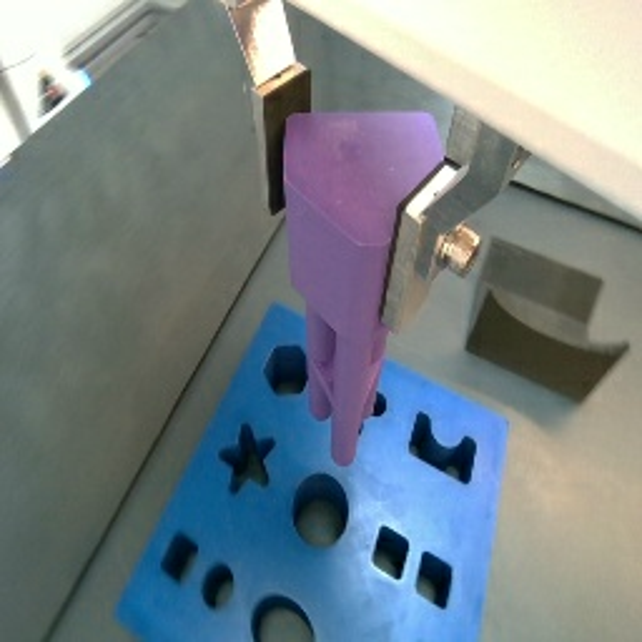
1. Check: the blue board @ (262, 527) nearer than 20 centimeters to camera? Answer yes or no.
no
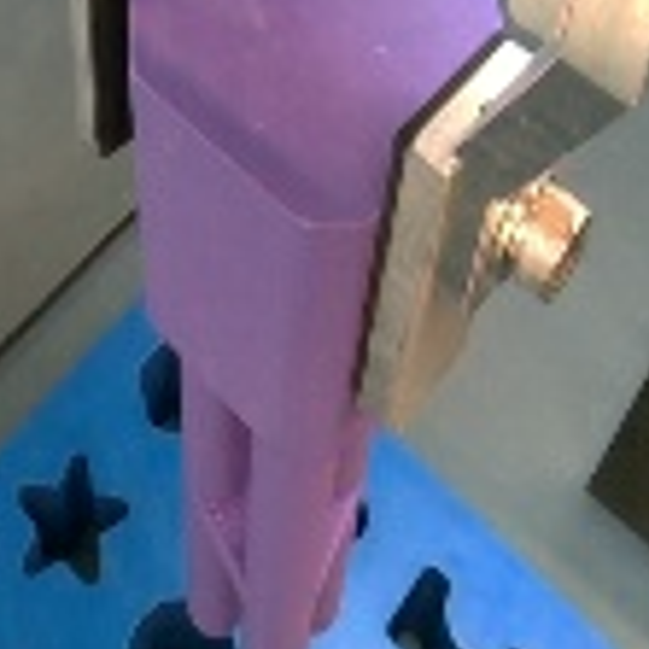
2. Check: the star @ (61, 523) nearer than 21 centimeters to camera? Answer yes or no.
no
